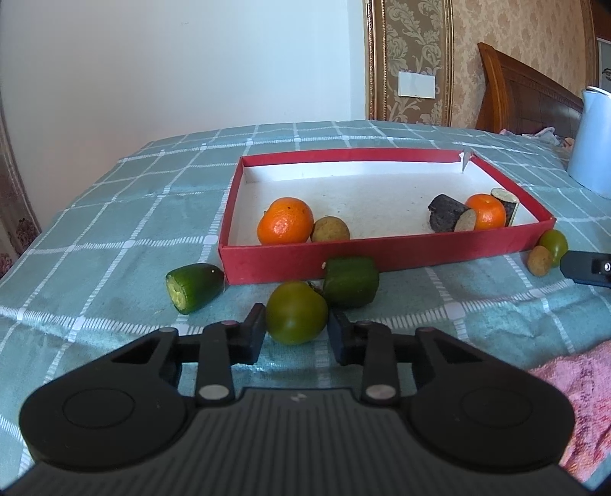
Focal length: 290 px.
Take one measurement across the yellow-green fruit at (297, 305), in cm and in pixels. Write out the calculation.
Physical size ≈ 3.4 cm
Edges: (297, 281), (297, 344)
Apparent size = 344 − 281 = 63 px
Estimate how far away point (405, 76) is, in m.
0.80
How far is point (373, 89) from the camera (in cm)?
78.6
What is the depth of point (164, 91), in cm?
69.0
